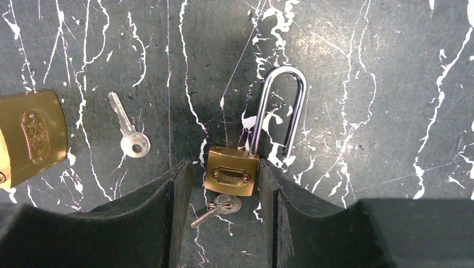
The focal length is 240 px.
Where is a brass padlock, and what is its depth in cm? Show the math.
Position in the image: (33, 135)
Edges: (33, 94), (33, 176)
Span in pixels = 176 - 94 = 82 px
Actual span ≈ 4.8 cm
Depth = focal length × actual span / span in pixels = 240 × 4.8 / 82 = 14.0 cm
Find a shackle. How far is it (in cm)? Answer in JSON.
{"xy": [287, 69], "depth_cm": 13.1}
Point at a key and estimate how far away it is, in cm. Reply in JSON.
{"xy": [135, 142], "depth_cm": 15.5}
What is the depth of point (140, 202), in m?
0.08
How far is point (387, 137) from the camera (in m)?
0.14
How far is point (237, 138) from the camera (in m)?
0.15
